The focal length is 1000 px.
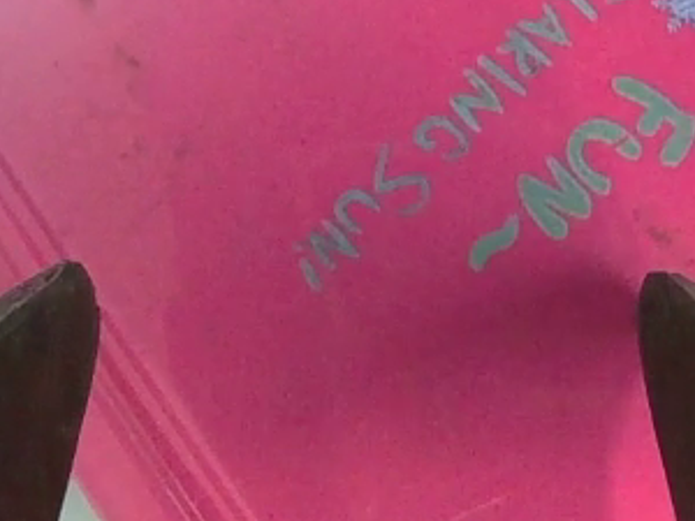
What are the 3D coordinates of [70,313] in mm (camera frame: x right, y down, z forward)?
(-38, 7, 140)

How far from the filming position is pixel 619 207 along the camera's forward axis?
0.519 ft

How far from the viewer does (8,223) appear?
0.179 meters

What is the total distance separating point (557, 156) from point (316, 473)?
0.065 metres

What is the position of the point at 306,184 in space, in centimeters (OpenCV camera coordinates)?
(-0.7, -1.3, 16.8)

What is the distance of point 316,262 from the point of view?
167 millimetres

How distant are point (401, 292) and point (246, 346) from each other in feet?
0.091

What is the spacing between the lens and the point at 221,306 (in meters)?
0.171

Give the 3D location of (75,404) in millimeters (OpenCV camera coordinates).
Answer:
(-38, 20, 144)

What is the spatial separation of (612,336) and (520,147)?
0.034 meters

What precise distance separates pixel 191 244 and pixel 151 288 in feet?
0.034

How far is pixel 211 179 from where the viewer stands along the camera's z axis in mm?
172

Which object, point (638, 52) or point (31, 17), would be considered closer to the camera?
point (638, 52)

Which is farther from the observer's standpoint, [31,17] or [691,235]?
[31,17]

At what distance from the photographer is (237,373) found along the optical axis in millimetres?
170

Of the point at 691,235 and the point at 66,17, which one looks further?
the point at 66,17

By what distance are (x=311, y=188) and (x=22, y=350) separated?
0.200 feet

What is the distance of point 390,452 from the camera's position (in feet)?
0.540

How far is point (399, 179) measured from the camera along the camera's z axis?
16.5cm

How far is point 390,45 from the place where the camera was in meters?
0.166

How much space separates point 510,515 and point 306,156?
67mm
